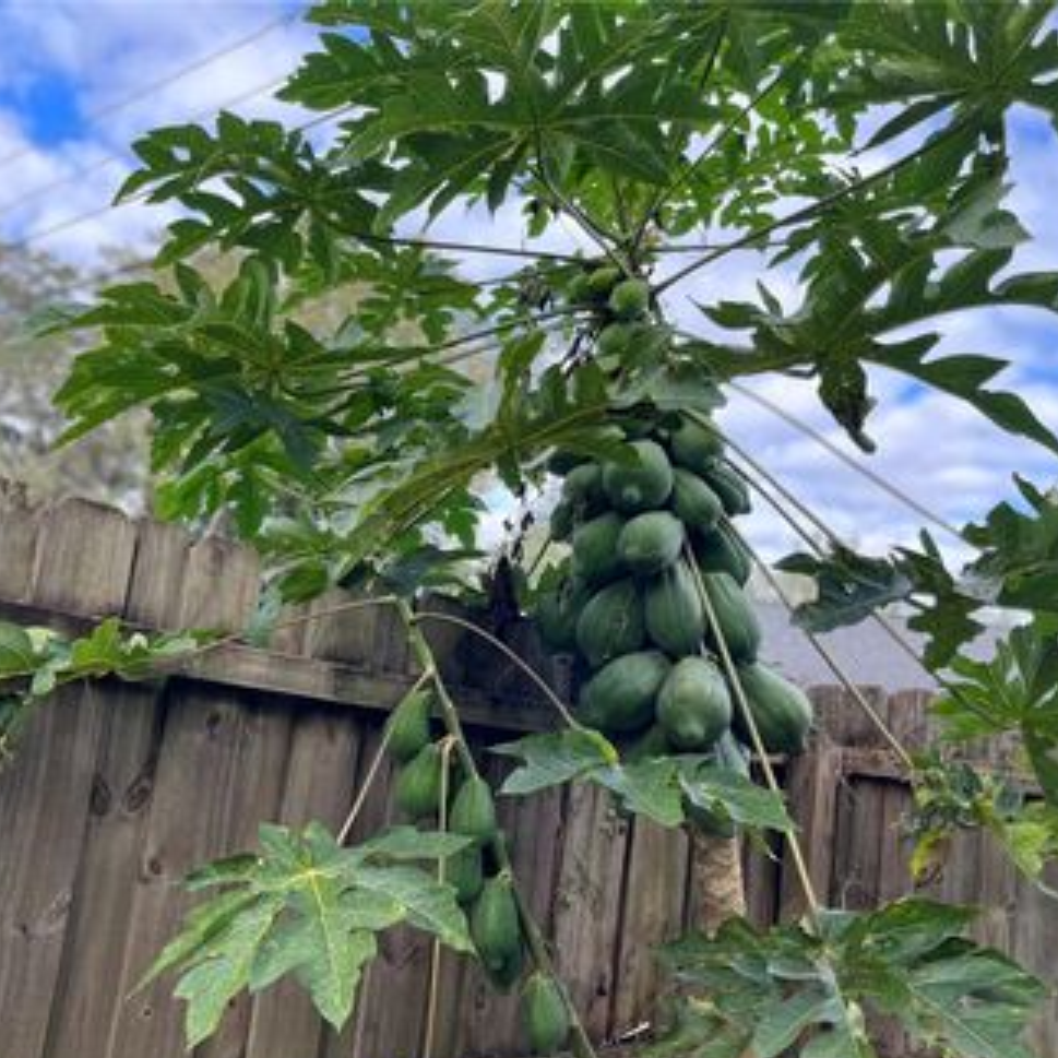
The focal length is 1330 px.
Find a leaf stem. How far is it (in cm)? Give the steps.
Position in the image: (755, 738)
Edge pixels: (686, 548), (817, 922)
Size in the image = sqrt((817 - 686)**2 + (922 - 548)**2) = 396 px
Actual size ~ 75.5 cm
Distance from the camera = focal length * actual size / size in the image = 1330 * 75.5 / 396 = 253.6 cm
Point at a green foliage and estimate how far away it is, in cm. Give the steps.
Position in the image: (850, 990)
Edge pixels: (686, 994), (1043, 994)
Size in the image = 1043 - 686 = 357 px
Actual size ~ 62.9 cm
Distance from the camera = focal length * actual size / size in the image = 1330 * 62.9 / 357 = 234.3 cm
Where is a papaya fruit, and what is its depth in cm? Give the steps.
Position in the image: (496, 928)
Edge pixels: (492, 879), (502, 984)
Size in the image = sqrt((502 - 492)**2 + (984 - 879)**2) = 105 px
Actual size ~ 20.9 cm
Distance from the camera = focal length * actual size / size in the image = 1330 * 20.9 / 105 = 264.7 cm
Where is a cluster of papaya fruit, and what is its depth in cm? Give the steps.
Position in the image: (666, 601)
Edge pixels: (627, 417), (725, 833)
Size in the image = sqrt((725 - 627)**2 + (833 - 417)**2) = 427 px
Actual size ~ 87.0 cm
Distance from the camera = focal length * actual size / size in the image = 1330 * 87.0 / 427 = 271.0 cm
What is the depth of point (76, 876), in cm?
271.6
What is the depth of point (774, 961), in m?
2.363
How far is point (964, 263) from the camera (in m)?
2.360
